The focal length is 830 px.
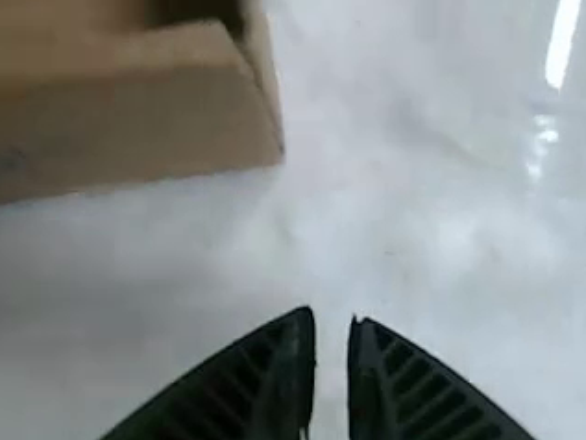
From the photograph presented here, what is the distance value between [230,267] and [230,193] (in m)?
0.018

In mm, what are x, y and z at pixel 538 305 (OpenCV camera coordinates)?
(57, 20, 190)

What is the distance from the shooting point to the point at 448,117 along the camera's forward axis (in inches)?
7.88

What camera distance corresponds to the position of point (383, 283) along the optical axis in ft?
0.631

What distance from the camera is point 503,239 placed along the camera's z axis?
193mm

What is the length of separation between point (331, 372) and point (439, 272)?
35 millimetres

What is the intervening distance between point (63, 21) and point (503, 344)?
4.56 inches

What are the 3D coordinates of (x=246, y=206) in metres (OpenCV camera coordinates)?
(-0.011, -0.003, 0.199)

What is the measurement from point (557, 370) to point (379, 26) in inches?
3.65

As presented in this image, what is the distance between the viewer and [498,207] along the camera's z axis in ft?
0.640

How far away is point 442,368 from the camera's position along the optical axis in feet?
0.404

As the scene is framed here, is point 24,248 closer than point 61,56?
No

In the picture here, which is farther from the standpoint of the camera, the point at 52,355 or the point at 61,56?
the point at 52,355

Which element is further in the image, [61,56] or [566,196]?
[566,196]

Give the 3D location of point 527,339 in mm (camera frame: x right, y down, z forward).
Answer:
(54, 28, 189)

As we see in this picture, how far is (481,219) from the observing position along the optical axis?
0.638ft

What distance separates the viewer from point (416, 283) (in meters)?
0.192

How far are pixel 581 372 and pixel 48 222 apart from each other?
0.128 m

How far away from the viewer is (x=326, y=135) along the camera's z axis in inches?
8.02

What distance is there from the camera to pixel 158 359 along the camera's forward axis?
0.625 feet

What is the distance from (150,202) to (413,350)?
3.53 inches
